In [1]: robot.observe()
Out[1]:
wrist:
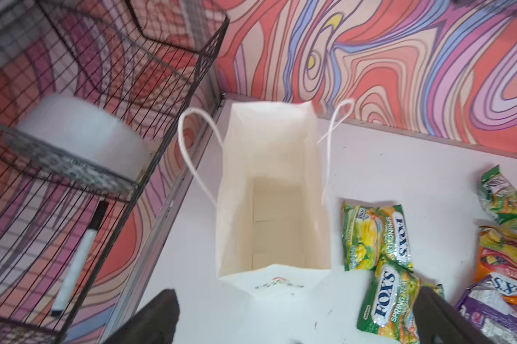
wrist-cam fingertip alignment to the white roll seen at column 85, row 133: 17 centimeters left, then 2 centimeters up
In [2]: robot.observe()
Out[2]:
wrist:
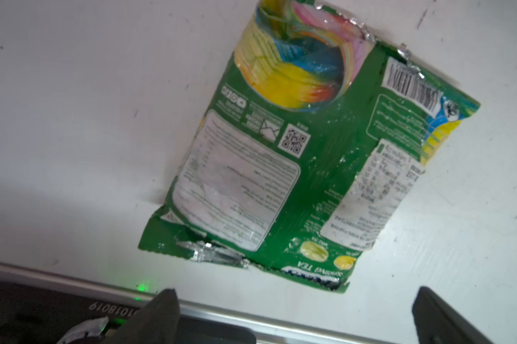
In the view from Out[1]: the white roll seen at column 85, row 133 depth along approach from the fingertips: 13 centimeters
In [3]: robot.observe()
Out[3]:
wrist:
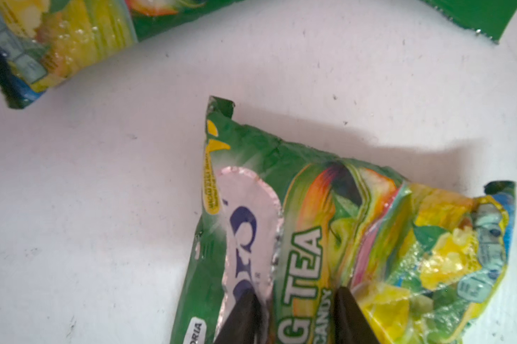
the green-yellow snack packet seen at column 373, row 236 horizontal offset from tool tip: 3 centimeters right
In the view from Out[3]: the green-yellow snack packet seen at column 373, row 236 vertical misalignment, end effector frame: 3 centimeters up
